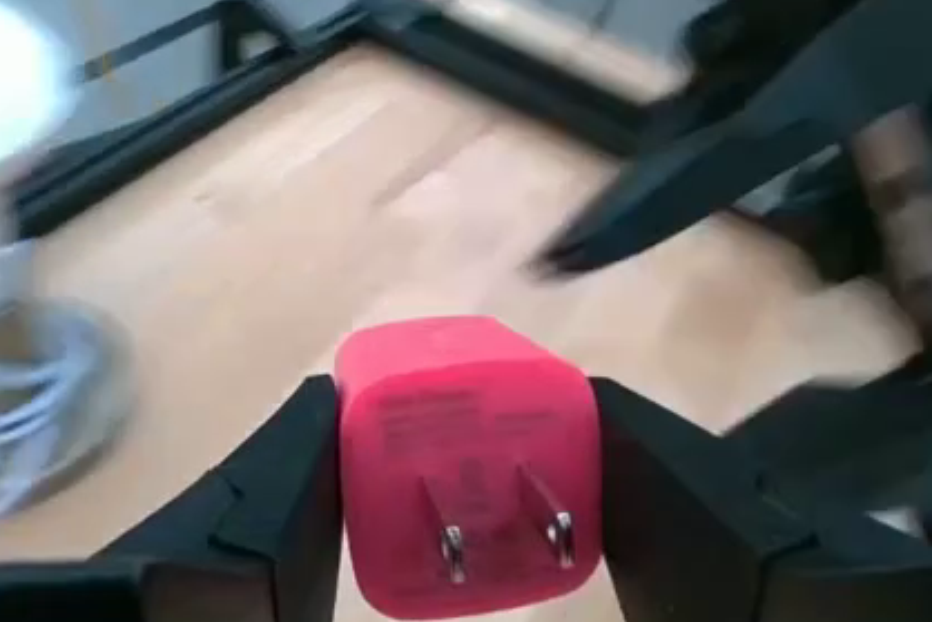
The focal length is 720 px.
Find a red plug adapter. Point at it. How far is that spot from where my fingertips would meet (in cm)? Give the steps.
Where the fingertips would meet: pixel (461, 403), depth: about 11.0 cm
Red plug adapter: pixel (469, 429), depth: about 9.0 cm
Forward = object depth - fingertip depth = 9.0 - 11.0 = -2.0 cm
Right of the fingertips: about -0.1 cm
Down from the fingertips: about 0.0 cm
Distance = sqrt(forward^2 + right^2 + down^2) = sqrt((-2.0)^2 + (-0.1)^2 + 0.0^2) = 2.0 cm
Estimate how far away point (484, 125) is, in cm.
52.1
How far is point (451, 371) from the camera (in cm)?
9.0
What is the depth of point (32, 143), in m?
0.191
